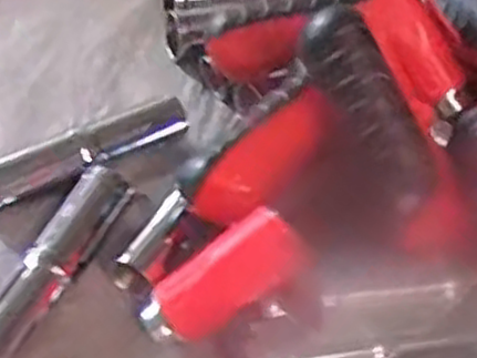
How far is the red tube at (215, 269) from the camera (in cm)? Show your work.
Endpoints: (153, 334), (291, 226)
Physical size ≈ 7.8 cm
Apparent size = √((291 - 153)² + (334 - 226)²) = 175 px
Focal length ≈ 820 px
Depth = focal length × physical size / apparent size = 820 × 7.8 / 175 = 36.5 cm
